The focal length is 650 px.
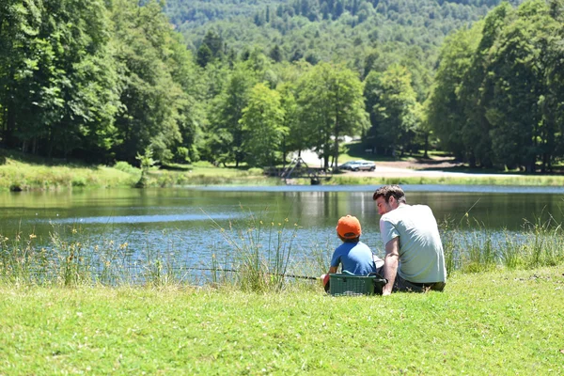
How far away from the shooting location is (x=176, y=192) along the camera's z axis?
4941cm

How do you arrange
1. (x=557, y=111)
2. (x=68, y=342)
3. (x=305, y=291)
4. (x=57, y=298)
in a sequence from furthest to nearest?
(x=557, y=111) → (x=305, y=291) → (x=57, y=298) → (x=68, y=342)

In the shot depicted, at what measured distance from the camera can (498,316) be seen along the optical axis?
8.03 m

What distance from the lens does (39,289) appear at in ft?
29.6

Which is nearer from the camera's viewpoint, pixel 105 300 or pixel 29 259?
pixel 105 300

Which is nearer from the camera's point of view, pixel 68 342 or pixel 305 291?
pixel 68 342

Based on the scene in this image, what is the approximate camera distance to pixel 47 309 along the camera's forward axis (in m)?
7.02

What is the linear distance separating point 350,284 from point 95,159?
2170 inches

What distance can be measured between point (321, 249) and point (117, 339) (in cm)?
983

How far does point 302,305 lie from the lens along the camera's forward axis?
8055mm

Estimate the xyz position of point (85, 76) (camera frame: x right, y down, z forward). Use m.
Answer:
(-15.73, -8.90, 51.88)

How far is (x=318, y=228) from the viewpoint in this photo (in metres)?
24.2

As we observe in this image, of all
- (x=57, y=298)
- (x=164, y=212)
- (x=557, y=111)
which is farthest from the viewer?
(x=557, y=111)

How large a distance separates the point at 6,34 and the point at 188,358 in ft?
143

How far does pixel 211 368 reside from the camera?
5918 millimetres

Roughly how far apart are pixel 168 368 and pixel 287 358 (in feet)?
3.79

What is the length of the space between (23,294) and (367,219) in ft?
70.5

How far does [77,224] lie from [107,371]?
743 inches

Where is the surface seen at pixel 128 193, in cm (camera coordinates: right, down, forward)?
(-1091, 37, 4609)

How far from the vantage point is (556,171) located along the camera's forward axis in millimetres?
69625

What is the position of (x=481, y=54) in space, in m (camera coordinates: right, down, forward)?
(23.54, -15.67, 76.50)

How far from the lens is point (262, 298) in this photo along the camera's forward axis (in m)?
8.68

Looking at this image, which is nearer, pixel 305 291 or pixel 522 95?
pixel 305 291
